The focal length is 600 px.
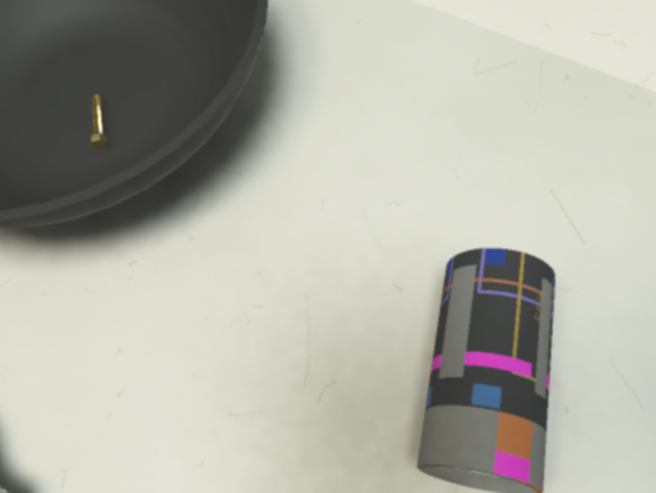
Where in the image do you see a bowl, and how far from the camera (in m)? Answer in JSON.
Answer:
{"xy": [36, 53], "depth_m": 0.214}

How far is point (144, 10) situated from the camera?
8.45 inches

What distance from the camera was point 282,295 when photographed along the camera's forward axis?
0.543 ft

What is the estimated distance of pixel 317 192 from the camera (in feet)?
0.59

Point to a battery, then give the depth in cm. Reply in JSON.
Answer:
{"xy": [490, 373], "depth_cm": 12.5}

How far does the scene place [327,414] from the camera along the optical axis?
0.15 meters

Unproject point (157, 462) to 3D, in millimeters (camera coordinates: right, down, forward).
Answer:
(-43, 54, 147)

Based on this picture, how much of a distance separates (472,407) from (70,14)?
195 mm

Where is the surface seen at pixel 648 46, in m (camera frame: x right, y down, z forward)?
(0.104, -0.065, 0.197)

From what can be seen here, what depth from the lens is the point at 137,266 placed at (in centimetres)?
17.4

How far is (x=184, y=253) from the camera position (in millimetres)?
175

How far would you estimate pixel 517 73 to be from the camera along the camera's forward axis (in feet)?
0.64

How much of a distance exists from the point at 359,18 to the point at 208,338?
126mm

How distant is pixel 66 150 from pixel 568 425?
0.17m

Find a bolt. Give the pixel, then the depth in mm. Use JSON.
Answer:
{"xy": [98, 124], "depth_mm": 191}

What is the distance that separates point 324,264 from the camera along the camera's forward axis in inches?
6.65
